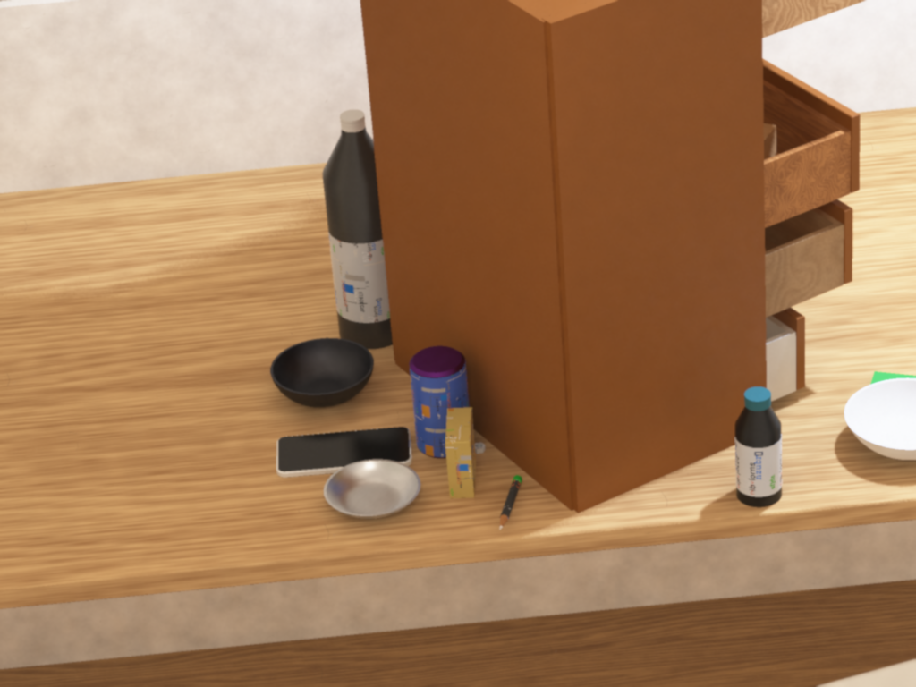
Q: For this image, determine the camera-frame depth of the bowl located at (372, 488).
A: 3.35 m
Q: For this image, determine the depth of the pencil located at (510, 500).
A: 3.30 m
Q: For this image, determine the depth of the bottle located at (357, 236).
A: 3.52 m
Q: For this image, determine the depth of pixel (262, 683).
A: 4.40 m
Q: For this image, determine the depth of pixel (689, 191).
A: 3.16 m
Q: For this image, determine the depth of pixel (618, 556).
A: 4.44 m
